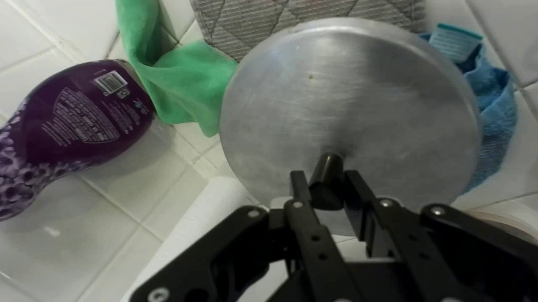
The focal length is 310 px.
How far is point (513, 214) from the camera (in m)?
0.312
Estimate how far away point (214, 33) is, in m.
0.287
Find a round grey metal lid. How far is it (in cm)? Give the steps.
Position in the image: (357, 96)
Endpoints: (222, 105), (478, 119)
Size in the image = √((478 - 222)² + (119 - 105)²) = 256 px
Real size ≈ 13.5 cm
Depth = focal length × real size / size in the image = 310 × 13.5 / 256 = 16.3 cm
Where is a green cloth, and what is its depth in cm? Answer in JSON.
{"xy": [185, 84], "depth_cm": 28.9}
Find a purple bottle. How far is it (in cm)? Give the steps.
Position in the image: (84, 109)
Endpoints: (34, 89), (81, 170)
Size in the image = √((81 - 34)² + (170 - 89)²) = 94 px
Real size ≈ 8.5 cm
Depth = focal length × real size / size in the image = 310 × 8.5 / 94 = 28.0 cm
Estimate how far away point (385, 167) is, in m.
0.175
